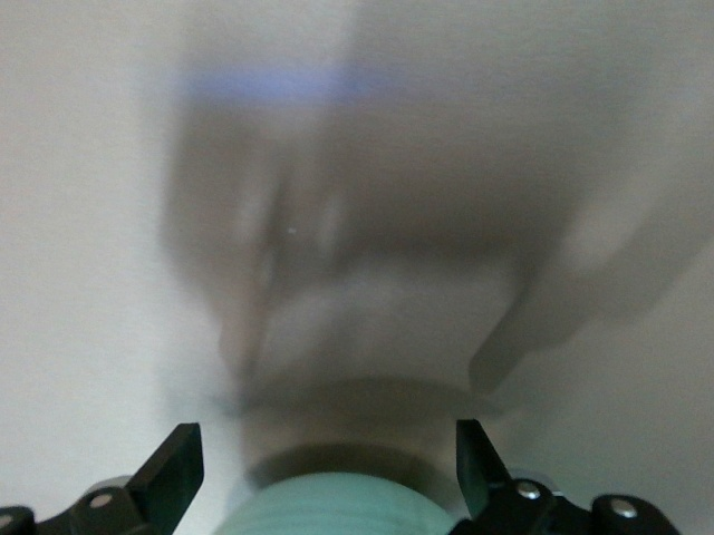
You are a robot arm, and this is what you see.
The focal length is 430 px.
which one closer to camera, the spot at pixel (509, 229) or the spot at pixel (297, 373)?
spot at pixel (509, 229)
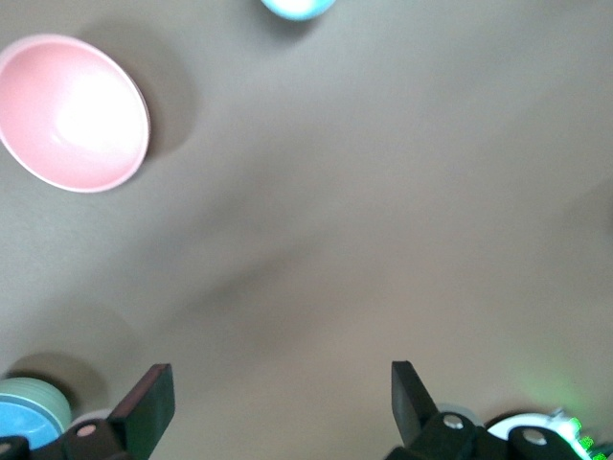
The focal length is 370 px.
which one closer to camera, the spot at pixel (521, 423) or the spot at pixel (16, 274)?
spot at pixel (16, 274)
